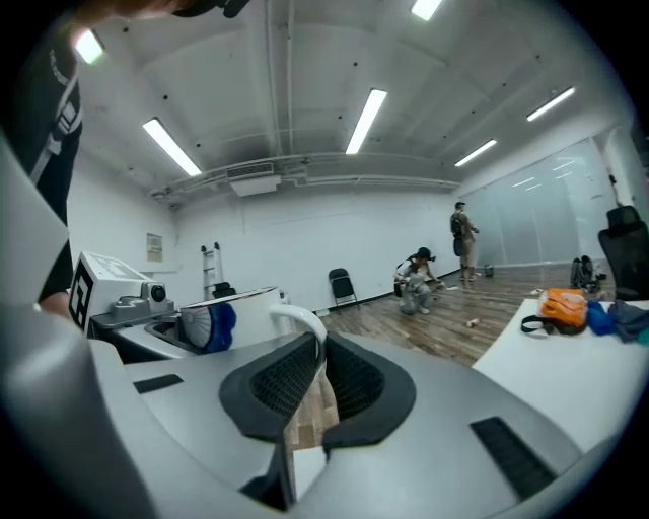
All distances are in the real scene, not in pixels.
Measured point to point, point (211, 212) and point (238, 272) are 5.2 ft apart.
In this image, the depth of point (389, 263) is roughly 11.8 ft.
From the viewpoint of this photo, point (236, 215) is 10.3 ft away.
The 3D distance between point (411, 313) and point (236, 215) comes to 13.0 ft.
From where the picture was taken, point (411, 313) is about 7.2 ft away.
